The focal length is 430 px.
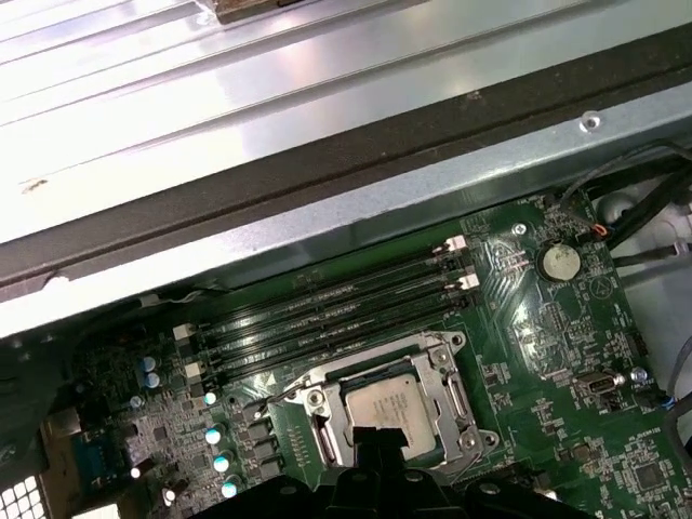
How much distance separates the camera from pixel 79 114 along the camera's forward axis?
0.873ft

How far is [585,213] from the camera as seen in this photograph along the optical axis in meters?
0.236

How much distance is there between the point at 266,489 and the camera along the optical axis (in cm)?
10.6

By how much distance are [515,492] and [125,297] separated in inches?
3.88

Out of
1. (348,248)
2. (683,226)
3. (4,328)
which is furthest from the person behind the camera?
(683,226)

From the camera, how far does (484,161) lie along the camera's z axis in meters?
0.088

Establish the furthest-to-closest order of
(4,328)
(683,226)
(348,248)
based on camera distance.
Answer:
(683,226) > (348,248) > (4,328)

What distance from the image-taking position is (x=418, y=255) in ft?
0.761

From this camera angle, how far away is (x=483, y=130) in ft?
0.289

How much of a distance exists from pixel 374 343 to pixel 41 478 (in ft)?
0.558

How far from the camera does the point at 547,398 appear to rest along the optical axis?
0.753 ft

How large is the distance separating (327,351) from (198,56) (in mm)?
201

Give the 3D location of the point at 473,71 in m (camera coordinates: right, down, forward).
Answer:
(0.079, -0.121, 0.265)

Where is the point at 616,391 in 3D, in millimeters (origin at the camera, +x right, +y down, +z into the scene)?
(147, 69, 230)

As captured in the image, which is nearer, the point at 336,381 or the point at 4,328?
the point at 4,328

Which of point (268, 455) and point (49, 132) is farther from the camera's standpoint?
point (49, 132)

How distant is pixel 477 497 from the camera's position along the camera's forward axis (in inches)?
3.90

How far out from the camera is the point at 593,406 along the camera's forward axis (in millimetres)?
229

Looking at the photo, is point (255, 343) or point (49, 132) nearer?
point (255, 343)

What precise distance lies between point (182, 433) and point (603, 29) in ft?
1.138

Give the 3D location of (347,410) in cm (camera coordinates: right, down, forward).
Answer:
(0.1, 7.6, 22.4)

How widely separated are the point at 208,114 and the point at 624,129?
0.238 meters

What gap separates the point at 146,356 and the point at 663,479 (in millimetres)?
287
